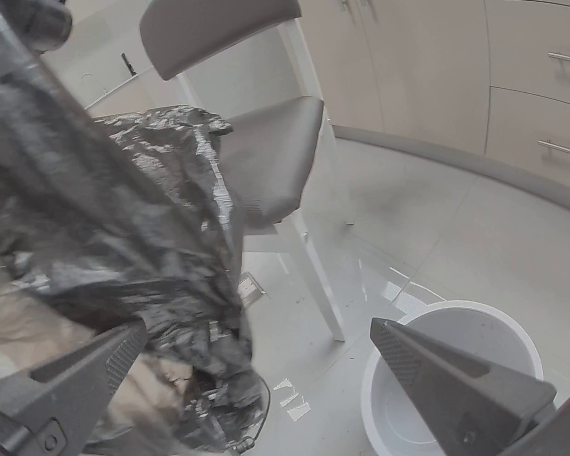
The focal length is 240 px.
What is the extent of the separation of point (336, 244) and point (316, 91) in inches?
17.72

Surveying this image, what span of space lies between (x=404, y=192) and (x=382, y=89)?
0.361 m

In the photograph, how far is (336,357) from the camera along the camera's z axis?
0.515m

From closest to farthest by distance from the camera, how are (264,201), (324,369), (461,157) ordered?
1. (264,201)
2. (324,369)
3. (461,157)

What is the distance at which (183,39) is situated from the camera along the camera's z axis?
16.21 inches

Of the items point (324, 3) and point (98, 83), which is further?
point (98, 83)

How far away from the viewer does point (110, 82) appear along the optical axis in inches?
61.71

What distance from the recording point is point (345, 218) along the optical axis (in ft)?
2.525

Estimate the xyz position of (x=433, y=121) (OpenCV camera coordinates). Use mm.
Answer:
(490, -330, 666)

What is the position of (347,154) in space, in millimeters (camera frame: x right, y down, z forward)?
(288, -326, 1046)

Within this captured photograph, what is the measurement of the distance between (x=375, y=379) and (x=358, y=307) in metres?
0.302

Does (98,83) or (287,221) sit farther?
(98,83)

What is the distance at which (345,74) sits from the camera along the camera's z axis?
782 millimetres

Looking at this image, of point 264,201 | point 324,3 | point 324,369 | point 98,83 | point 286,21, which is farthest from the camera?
point 98,83

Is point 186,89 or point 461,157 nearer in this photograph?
point 186,89

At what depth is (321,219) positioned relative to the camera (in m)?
0.836

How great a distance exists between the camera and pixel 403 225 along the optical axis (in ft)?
2.310

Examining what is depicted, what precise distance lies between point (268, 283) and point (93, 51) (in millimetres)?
2481

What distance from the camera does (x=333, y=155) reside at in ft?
1.968

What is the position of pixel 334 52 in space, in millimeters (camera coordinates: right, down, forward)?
(199, -630, 732)

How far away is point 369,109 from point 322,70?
0.248 meters

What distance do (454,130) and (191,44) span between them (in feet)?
2.573

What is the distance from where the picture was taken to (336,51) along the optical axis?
0.724m
